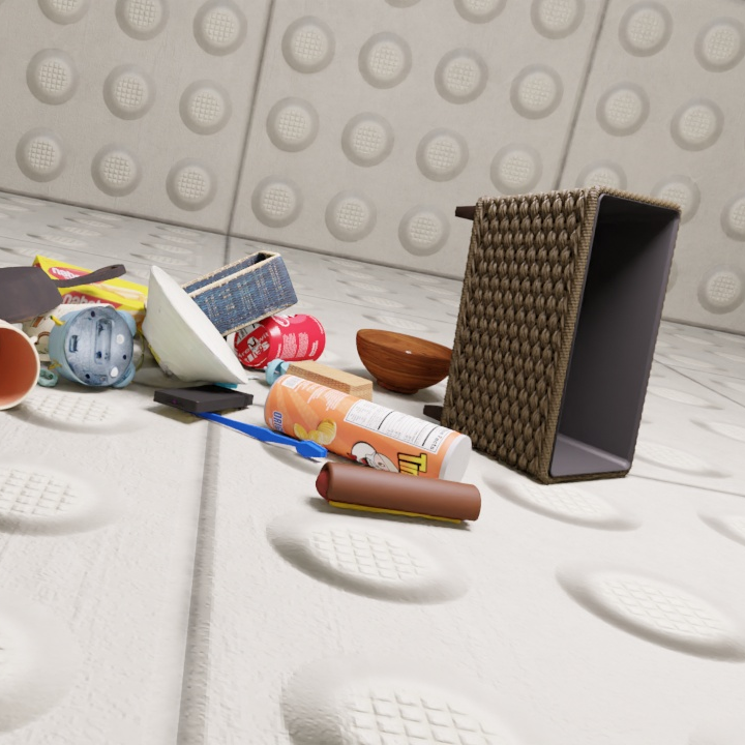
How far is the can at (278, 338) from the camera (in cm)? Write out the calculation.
Opposite edges: (233, 348), (325, 332)
Real size parallel to the image plane ≈ 13.1 cm
Size in the image = sqrt((325 - 233)^2 + (348 - 332)^2) = 93 px
Focal length ≈ 950 px
Distance from the camera = focal length * real size / size in the image = 950 * 13.1 / 93 = 133.8 cm
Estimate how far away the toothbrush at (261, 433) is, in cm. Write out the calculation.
Opposite edges: (199, 413), (324, 459)
Real size parallel to the image plane ≈ 14.0 cm
Size in the image = sqrt((324 - 199)^2 + (459 - 413)^2) = 133 px
Distance from the camera = focal length * real size / size in the image = 950 * 14.0 / 133 = 100.0 cm
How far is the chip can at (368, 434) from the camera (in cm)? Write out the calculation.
Opposite edges: (266, 398), (466, 467)
Real size parallel to the image plane ≈ 21.9 cm
Size in the image = sqrt((466 - 266)^2 + (467 - 398)^2) = 212 px
Distance from the camera = focal length * real size / size in the image = 950 * 21.9 / 212 = 98.1 cm
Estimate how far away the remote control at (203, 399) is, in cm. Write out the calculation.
Opposite edges: (154, 401), (253, 396)
Real size parallel to the image plane ≈ 11.1 cm
Size in the image = sqrt((253 - 154)^2 + (401 - 396)^2) = 99 px
Distance from the camera = focal length * real size / size in the image = 950 * 11.1 / 99 = 106.5 cm
